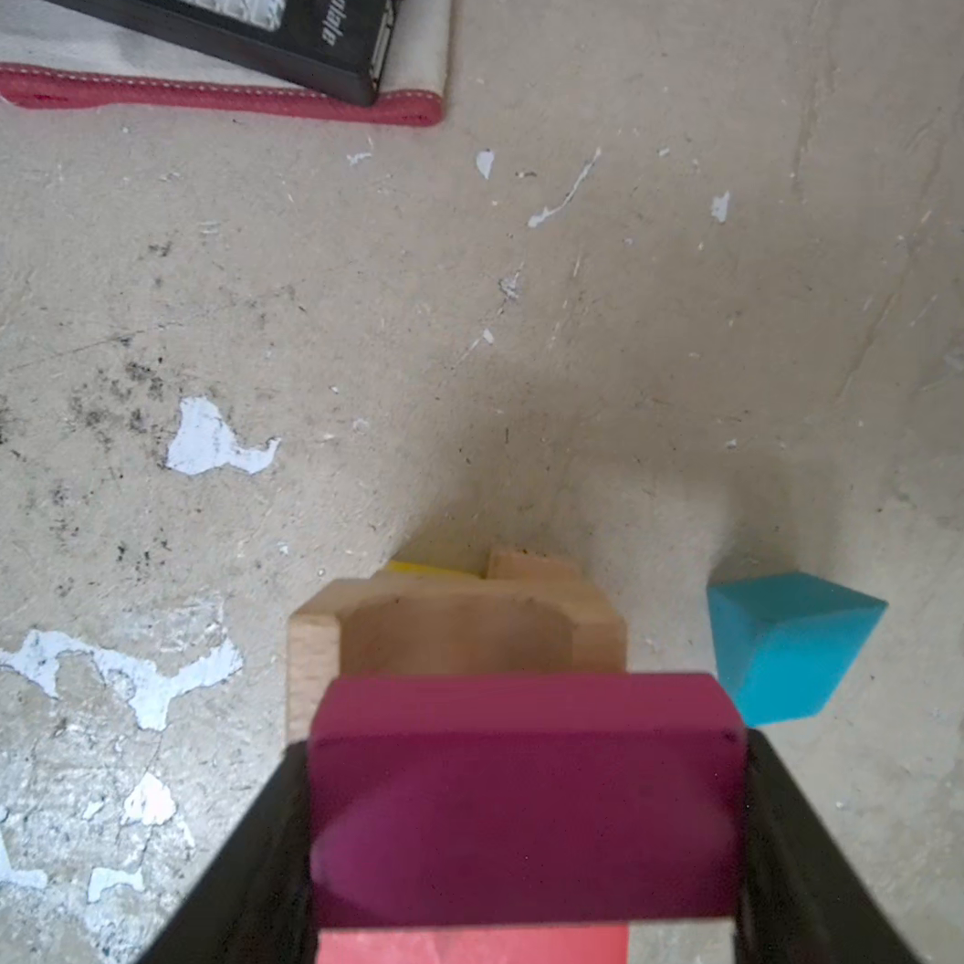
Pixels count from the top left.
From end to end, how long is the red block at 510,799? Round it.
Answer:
roughly 5 centimeters
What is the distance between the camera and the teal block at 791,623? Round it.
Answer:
roughly 14 centimeters
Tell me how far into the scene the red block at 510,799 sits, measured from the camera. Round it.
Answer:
roughly 8 centimeters
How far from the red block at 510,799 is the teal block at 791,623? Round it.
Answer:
roughly 9 centimeters
